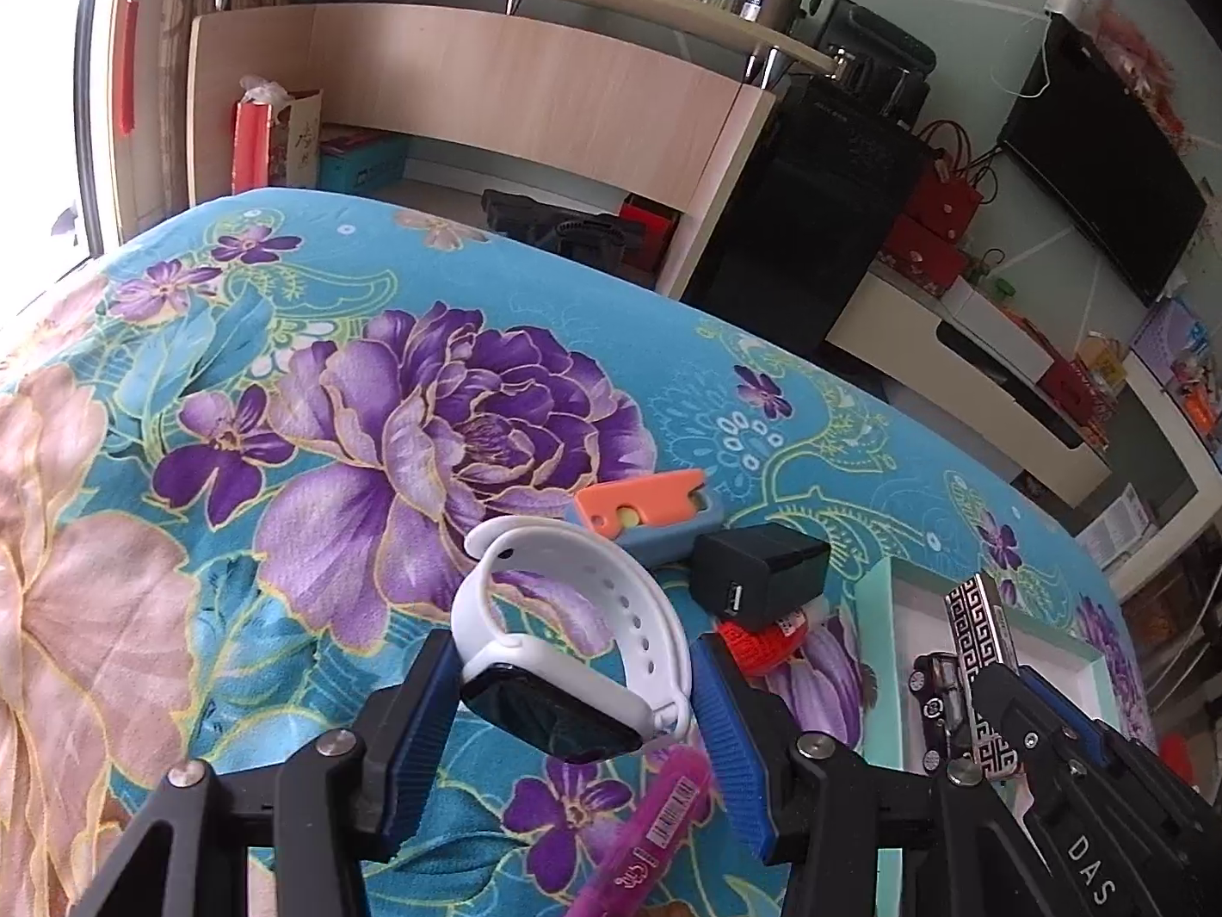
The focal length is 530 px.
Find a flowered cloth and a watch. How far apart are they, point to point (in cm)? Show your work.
Flowered cloth: pixel (184, 519), depth ≈ 17.1 cm
Watch: pixel (524, 686), depth ≈ 10.1 cm
Difference in the image plane ≈ 14.9 cm
Depth difference = 17.1 - 10.1 = 7.0 cm
Straight-line distance = sqrt(difference in the image plane^2 + depth difference^2) = sqrt(14.9^2 + 7.0^2) = 16.5 cm
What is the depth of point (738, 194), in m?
1.065
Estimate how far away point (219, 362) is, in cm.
22.2
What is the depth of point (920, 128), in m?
0.927
